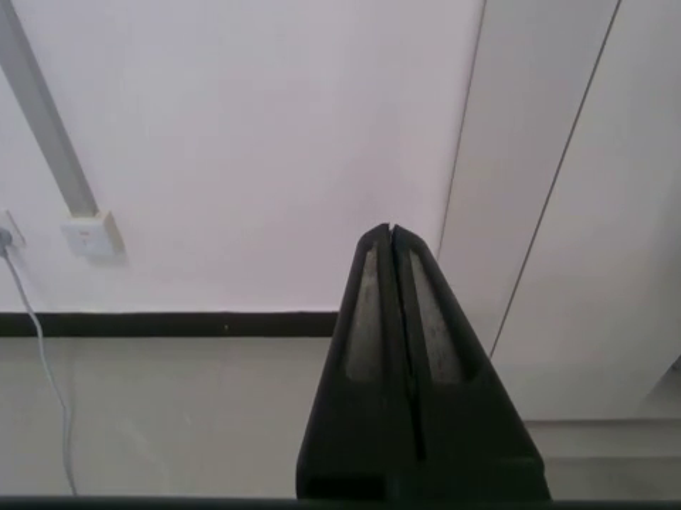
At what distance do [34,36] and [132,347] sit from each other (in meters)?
0.473

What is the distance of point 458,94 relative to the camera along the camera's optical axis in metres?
0.534

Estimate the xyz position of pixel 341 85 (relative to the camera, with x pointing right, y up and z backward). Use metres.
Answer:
(0.001, 0.193, -0.529)

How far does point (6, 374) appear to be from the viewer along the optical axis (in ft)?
2.401

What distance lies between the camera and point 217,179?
59.8 centimetres

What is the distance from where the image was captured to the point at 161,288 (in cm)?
71.3

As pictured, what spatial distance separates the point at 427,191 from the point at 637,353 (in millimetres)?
310

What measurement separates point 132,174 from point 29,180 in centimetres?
13.1

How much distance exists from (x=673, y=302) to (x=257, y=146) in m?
0.482

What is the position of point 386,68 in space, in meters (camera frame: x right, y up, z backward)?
(0.052, 0.208, -0.517)

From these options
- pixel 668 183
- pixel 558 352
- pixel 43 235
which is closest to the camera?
pixel 668 183

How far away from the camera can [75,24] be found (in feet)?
1.586

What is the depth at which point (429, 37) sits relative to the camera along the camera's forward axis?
0.497 meters

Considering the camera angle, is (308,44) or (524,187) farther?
(308,44)

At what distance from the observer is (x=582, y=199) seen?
1.144 feet

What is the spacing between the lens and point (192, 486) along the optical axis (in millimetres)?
633

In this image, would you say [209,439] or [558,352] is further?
[209,439]

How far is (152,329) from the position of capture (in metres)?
0.755

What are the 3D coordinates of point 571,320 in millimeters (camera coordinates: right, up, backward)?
(229, -66, -451)

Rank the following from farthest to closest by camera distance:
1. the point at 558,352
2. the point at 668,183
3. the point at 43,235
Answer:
the point at 43,235 > the point at 558,352 > the point at 668,183

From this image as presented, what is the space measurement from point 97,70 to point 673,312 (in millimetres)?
657

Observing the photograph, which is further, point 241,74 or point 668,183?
point 241,74

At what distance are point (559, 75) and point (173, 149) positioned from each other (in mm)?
439
